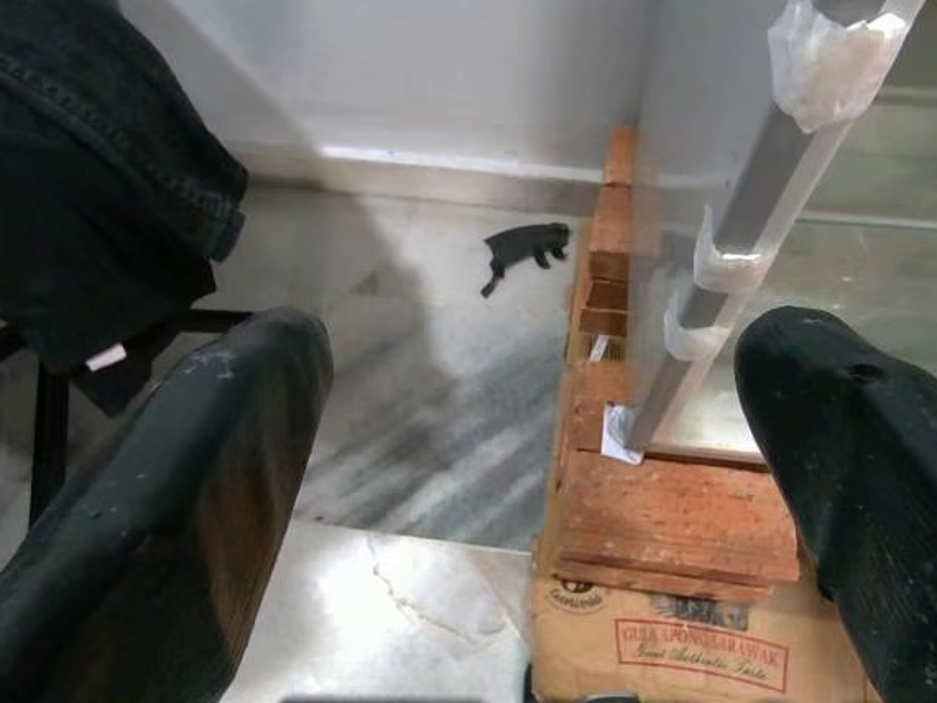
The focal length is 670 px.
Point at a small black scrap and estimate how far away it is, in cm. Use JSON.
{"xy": [533, 242], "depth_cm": 96.0}
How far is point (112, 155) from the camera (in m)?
0.463
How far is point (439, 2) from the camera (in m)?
0.740
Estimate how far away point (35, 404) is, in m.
0.850
